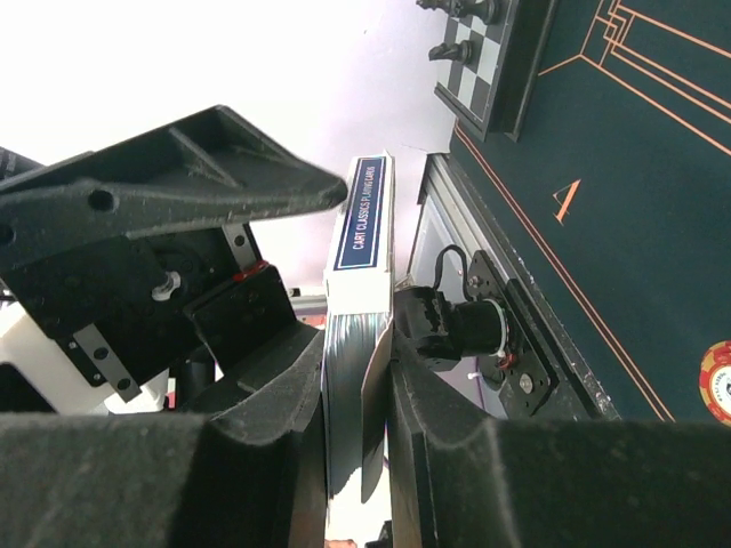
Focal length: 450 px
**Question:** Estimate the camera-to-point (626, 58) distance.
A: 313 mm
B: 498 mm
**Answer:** A

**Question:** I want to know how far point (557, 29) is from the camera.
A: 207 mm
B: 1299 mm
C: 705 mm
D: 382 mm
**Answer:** D

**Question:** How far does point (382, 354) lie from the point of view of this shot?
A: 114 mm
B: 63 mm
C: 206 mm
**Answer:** A

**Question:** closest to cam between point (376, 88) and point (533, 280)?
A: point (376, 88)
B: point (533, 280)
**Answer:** B

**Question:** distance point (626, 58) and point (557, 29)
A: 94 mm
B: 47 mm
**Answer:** A

